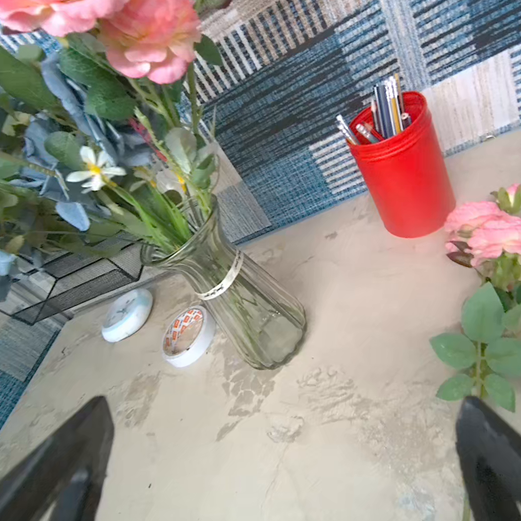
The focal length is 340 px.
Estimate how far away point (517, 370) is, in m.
0.29
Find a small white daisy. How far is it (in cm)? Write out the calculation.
Position in the image: (93, 169)
Edge pixels: (88, 190), (106, 154)
Apparent span = sqrt((106 - 88)^2 + (190 - 154)^2) = 40 px
Actual span ≈ 3.1 cm
Distance from the camera = focal length * actual span / apparent span = 340 * 3.1 / 40 = 26.4 cm
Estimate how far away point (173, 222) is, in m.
0.34
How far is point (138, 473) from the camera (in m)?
0.45
